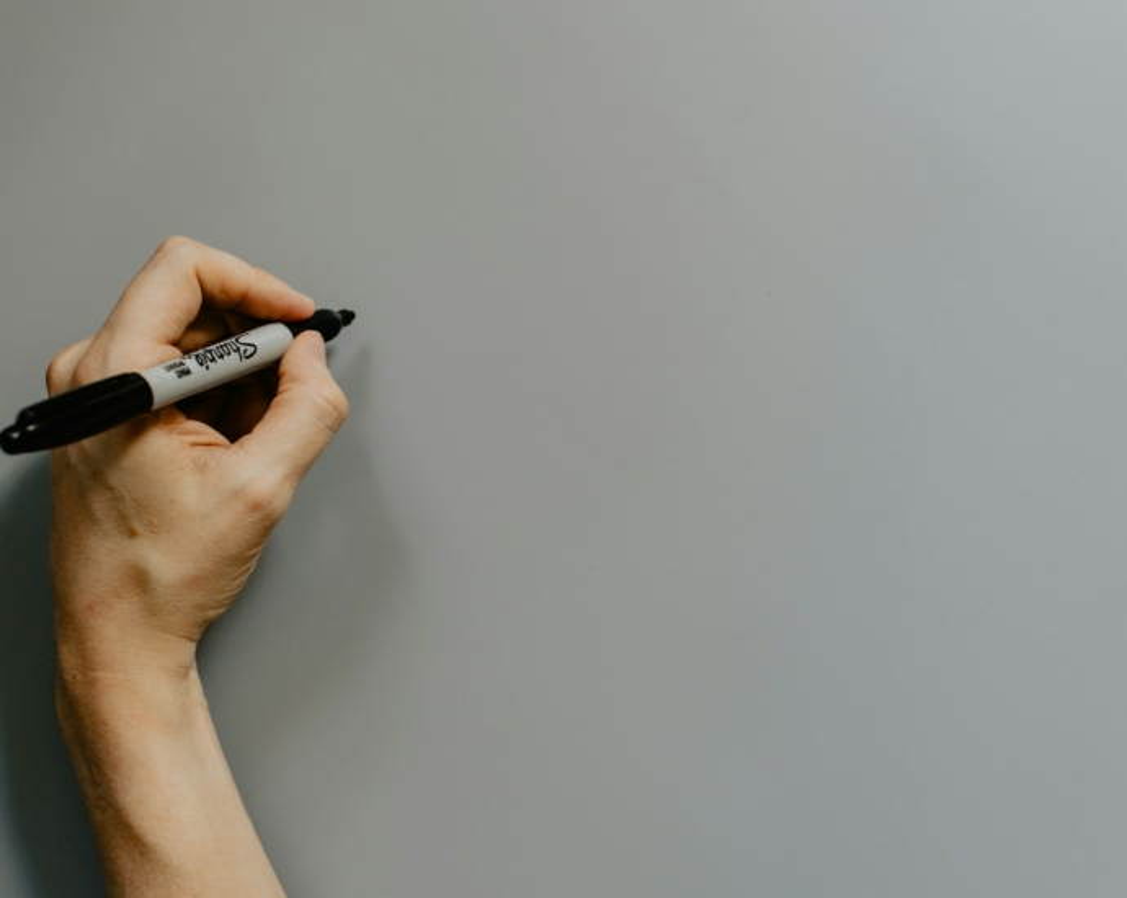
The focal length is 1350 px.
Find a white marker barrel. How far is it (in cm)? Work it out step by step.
Location: (218, 363)
Opposite edges: (152, 389), (293, 335)
Size in the image = sqrt((293 - 152)^2 + (389 - 335)^2) = 151 px
True size: about 5.6 cm
Depth = focal length * true size / size in the image = 1350 * 5.6 / 151 = 50.1 cm
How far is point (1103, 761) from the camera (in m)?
0.522
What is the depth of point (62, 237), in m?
0.565
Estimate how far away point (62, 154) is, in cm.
57.1
